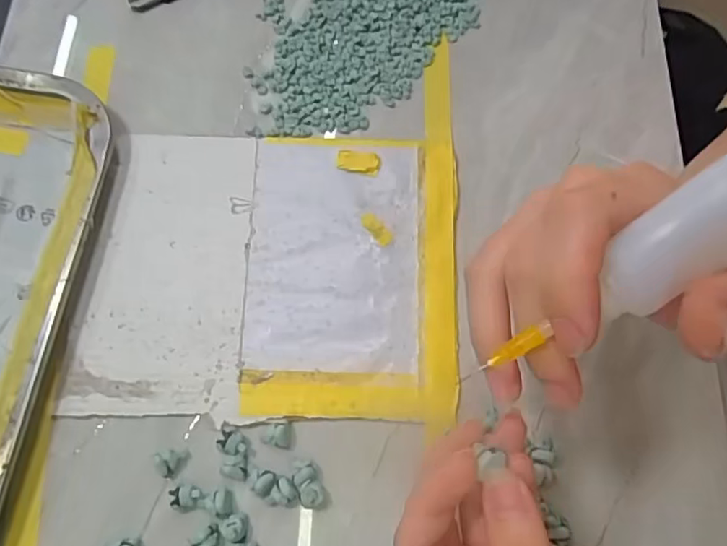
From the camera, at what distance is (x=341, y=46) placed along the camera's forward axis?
0.345 m

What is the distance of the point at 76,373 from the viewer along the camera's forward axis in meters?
0.277

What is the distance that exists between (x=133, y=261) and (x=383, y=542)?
0.611 feet

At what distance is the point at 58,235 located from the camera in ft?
0.937

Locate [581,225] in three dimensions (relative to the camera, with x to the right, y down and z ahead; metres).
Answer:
(0.060, -0.013, 0.156)

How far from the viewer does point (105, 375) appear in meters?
0.277

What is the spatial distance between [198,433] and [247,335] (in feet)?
0.170

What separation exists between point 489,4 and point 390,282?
0.656ft

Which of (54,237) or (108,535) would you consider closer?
(108,535)

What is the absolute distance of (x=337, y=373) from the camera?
0.914 ft

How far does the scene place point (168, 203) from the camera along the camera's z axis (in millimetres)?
307

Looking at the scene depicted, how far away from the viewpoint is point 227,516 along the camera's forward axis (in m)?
0.255

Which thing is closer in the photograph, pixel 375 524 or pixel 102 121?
pixel 375 524

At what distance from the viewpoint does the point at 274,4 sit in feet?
1.162

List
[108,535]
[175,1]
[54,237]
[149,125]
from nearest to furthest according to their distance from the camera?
[108,535] → [54,237] → [149,125] → [175,1]

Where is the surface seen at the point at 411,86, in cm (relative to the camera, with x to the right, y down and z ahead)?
(2.8, -11.1, 33.8)

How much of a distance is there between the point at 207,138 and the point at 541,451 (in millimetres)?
242

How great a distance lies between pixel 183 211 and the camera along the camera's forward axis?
1.005ft

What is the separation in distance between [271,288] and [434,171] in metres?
0.111

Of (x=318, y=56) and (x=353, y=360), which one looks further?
(x=318, y=56)

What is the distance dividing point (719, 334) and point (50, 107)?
1.081 feet

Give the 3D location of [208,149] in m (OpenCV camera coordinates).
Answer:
(-0.088, -0.070, 0.321)

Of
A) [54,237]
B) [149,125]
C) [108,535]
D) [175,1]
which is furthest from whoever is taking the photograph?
[175,1]
